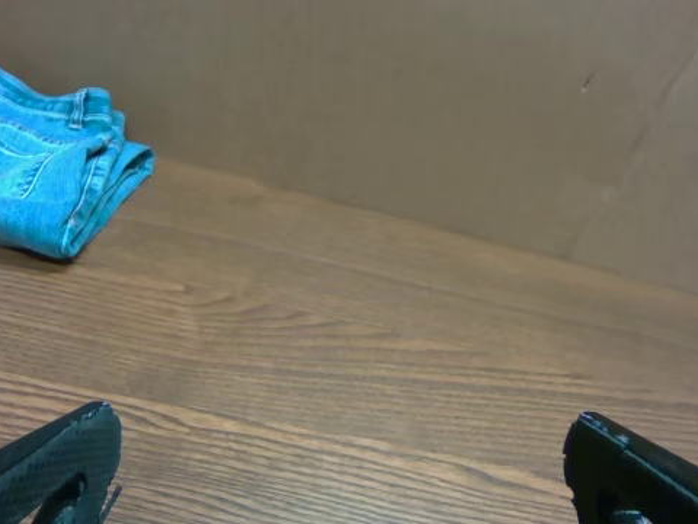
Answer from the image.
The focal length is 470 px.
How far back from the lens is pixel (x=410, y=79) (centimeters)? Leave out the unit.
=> 53.8
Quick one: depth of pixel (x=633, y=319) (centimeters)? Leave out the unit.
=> 56.6
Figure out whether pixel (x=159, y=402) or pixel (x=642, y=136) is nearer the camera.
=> pixel (x=159, y=402)
